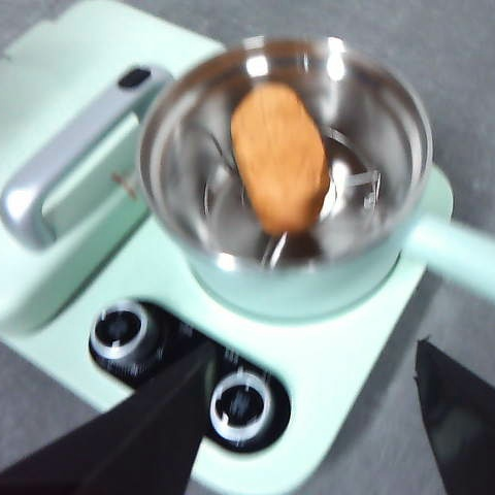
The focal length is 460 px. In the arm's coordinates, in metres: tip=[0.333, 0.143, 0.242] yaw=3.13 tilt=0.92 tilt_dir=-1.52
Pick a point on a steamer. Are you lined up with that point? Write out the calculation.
Steamer: pixel (305, 281)
Spot straight below the gripper: (337, 462)
Offset right in the picture ≈ -0.011 m
Offset up in the picture ≈ 0.064 m
Picture right, in the arm's axes = (cos(yaw), sin(yaw)) = (cos(3.13), sin(3.13)) = (-1.000, 0.012)
Picture up, in the arm's axes = (-sin(yaw), cos(yaw)) = (-0.012, -1.000)
Move = offset right · picture right + offset up · picture up = -0.011 · (-1.000, 0.012) + 0.064 · (-0.012, -1.000) = (0.010, -0.064) m
Target = tip + move = (0.333, 0.143) + (0.010, -0.064) = (0.343, 0.079) m
Distance to move = √(0.010² + (-0.064)²) = 0.065 m
Lined up (within 0.02 m)? 0.065 ≥ 0.02, so no
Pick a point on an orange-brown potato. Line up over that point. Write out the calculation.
Orange-brown potato: pixel (276, 155)
Spot straight below the gripper: (337, 462)
Offset right in the picture ≈ -0.026 m
Offset up in the picture ≈ 0.131 m
Picture right, in the arm's axes = (cos(yaw), sin(yaw)) = (cos(3.13), sin(3.13)) = (-1.000, 0.012)
Picture up, in the arm's axes = (-sin(yaw), cos(yaw)) = (-0.012, -1.000)
Move = offset right · picture right + offset up · picture up = -0.026 · (-1.000, 0.012) + 0.131 · (-0.012, -1.000) = (0.024, -0.131) m
Target = tip + move = (0.333, 0.143) + (0.024, -0.131) = (0.357, 0.012) m
Distance to move = √(0.024² + (-0.131)²) = 0.133 m
Already lined up (within 0.02 m)? 0.133 ≥ 0.02, so no
